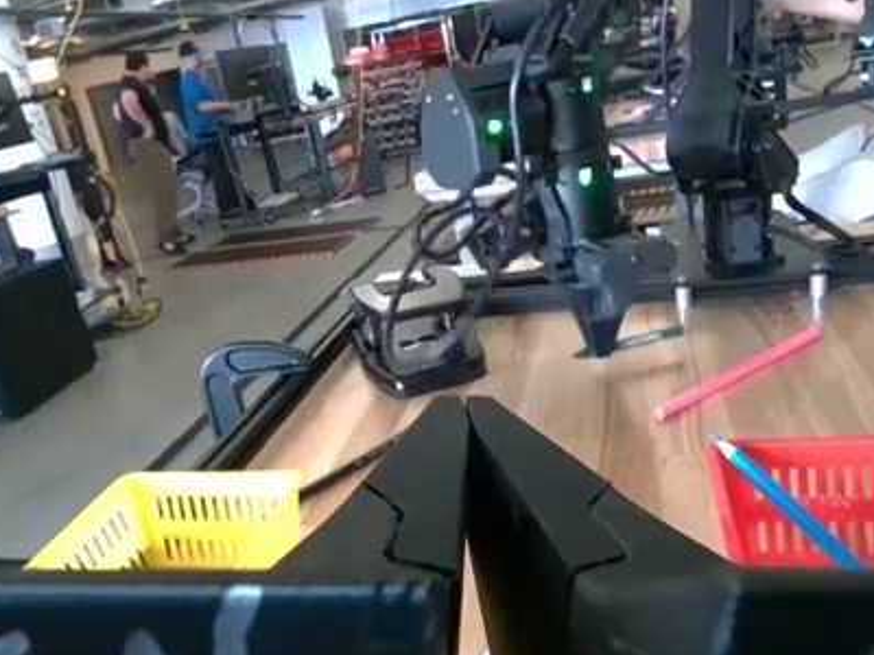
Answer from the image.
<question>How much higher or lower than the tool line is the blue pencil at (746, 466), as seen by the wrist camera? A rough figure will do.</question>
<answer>Down: 11 cm.</answer>
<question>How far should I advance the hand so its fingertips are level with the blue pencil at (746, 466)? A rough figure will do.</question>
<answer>~16 cm.</answer>
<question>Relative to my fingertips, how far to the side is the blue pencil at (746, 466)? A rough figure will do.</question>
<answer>Right: 13 cm.</answer>
